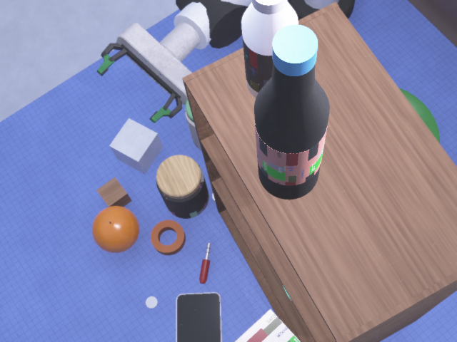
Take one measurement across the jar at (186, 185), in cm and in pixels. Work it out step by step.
Actual size ≈ 7.4 cm
Opposite edges: (160, 194), (204, 179)
Size in the image = √((204 − 160)² + (194 − 179)²) = 46 px
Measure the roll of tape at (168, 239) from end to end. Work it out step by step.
Actual size ≈ 6.1 cm
Opposite edges: (160, 221), (175, 253)
Size in the image = √((175 − 160)² + (253 − 221)²) = 35 px
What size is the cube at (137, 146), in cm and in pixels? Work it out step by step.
Actual size ≈ 8.0 cm
Opposite edges: (117, 133), (155, 158)
Size in the image = √((155 − 117)² + (158 − 133)²) = 45 px
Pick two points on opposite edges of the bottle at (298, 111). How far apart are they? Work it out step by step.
Actual size ≈ 5.8 cm
Opposite edges: (254, 111), (329, 111)
Size in the image = 329 − 254 = 75 px
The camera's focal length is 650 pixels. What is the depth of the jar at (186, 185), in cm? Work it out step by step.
Distance from the camera = focal length × actual size ÷ size in the image = 650 × 7.4 ÷ 46 = 104.6 cm
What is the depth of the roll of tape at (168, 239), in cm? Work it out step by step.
Distance from the camera = focal length × actual size ÷ size in the image = 650 × 6.1 ÷ 35 = 113.3 cm
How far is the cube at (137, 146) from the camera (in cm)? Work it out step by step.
Distance from the camera = focal length × actual size ÷ size in the image = 650 × 8.0 ÷ 45 = 115.6 cm
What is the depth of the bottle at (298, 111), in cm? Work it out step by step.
Distance from the camera = focal length × actual size ÷ size in the image = 650 × 5.8 ÷ 75 = 50.3 cm
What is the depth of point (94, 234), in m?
1.056
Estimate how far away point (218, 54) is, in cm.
123.3
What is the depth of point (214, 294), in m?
1.057
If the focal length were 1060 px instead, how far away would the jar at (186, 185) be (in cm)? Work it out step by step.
Distance from the camera = focal length × actual size ÷ size in the image = 1060 × 7.4 ÷ 46 = 170.5 cm
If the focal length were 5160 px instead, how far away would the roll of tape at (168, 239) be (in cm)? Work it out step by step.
Distance from the camera = focal length × actual size ÷ size in the image = 5160 × 6.1 ÷ 35 = 899.3 cm
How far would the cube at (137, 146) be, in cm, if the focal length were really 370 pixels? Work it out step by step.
Distance from the camera = focal length × actual size ÷ size in the image = 370 × 8.0 ÷ 45 = 65.8 cm
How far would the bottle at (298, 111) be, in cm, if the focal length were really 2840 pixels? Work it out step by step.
Distance from the camera = focal length × actual size ÷ size in the image = 2840 × 5.8 ÷ 75 = 219.6 cm
